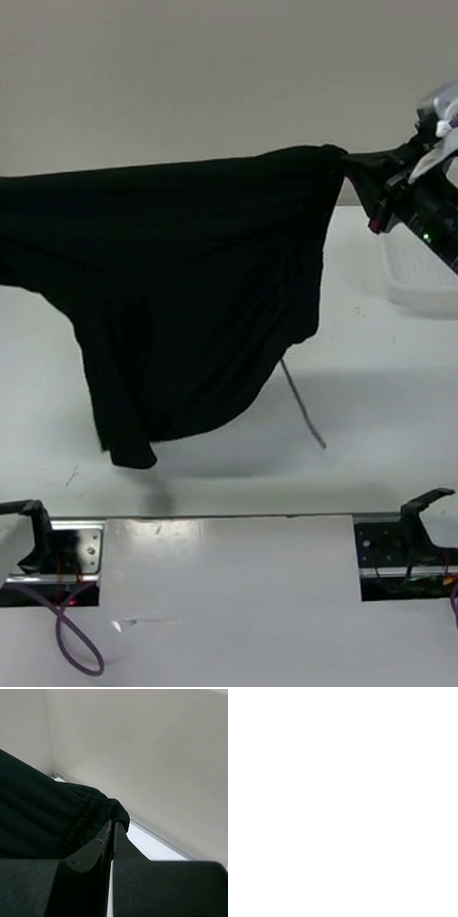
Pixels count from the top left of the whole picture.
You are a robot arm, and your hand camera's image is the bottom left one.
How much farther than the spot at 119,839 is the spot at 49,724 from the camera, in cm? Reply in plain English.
About 80.9 centimetres further away.

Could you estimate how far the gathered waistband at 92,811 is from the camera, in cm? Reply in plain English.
That's 16.7 centimetres.

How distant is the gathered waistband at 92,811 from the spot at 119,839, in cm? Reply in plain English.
Close to 6.6 centimetres.

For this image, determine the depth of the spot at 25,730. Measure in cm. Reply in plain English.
Its depth is about 85.1 centimetres.

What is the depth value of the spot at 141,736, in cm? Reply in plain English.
63.2 centimetres, roughly.

